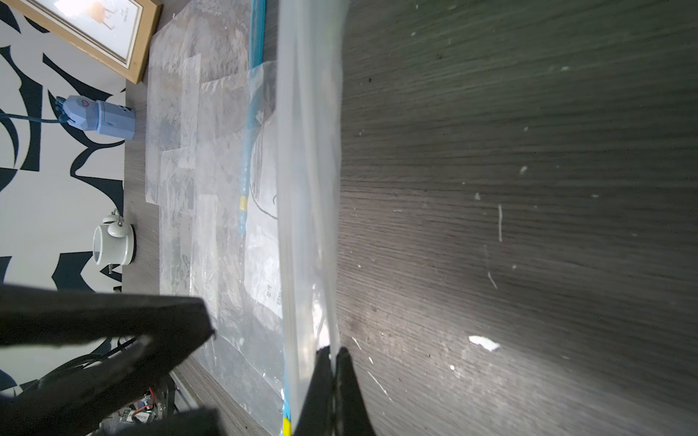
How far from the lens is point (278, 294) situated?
0.22m

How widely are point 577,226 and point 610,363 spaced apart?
50 mm

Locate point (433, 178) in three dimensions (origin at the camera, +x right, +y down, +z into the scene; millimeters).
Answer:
(54, -22, 135)

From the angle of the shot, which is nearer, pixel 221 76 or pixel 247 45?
pixel 247 45

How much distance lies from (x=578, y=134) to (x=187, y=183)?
0.39 m

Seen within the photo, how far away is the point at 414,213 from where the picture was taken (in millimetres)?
143

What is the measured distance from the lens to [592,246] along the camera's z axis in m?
0.10

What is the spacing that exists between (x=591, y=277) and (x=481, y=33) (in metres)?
0.11

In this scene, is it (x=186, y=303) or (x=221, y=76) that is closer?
(x=186, y=303)

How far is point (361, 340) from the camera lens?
16.7 centimetres

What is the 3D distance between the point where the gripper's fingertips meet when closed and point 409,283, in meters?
0.07

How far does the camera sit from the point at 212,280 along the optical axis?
28.8cm

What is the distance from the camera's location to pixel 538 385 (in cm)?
10.8

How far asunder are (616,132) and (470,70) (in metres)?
0.06

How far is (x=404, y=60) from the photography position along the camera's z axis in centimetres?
14.5

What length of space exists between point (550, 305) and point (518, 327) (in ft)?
0.05

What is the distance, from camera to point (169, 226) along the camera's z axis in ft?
1.25

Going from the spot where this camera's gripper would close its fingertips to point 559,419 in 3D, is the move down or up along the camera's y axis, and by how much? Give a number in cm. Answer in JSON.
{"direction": "down", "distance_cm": 2.8}

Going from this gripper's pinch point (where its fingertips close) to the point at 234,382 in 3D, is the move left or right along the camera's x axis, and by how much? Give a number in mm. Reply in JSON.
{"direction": "left", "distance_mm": 110}

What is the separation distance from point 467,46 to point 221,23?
0.925 feet

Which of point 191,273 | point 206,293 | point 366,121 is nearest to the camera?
point 366,121

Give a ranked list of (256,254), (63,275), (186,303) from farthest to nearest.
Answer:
(63,275)
(256,254)
(186,303)

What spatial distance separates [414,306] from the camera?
0.14 metres

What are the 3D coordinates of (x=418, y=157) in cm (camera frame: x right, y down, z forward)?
(4.7, -3.4, 14.1)

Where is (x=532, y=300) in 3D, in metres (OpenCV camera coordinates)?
(0.088, 0.034, 0.109)

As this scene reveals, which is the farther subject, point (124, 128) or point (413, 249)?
point (124, 128)

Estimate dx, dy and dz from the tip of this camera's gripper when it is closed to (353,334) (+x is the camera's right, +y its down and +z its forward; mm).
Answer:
(12, 24, 76)
